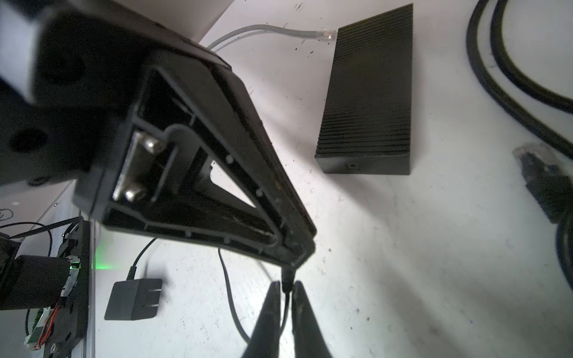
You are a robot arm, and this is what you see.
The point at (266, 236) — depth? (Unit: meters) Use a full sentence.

The point at (266, 236) appears at a camera distance of 0.083 m.

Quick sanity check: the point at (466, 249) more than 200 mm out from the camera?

Nope

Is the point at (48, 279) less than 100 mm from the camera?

Nope

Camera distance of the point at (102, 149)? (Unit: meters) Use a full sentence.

The point at (102, 149) appears at a camera distance of 0.062 m.

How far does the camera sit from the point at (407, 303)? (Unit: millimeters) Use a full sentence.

From the viewpoint of this photo, the point at (407, 303) is 123 mm away.

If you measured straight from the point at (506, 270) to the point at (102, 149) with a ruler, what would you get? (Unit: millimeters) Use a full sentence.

A straight line from the point at (506, 270) to the point at (102, 149) would be 191 mm long.

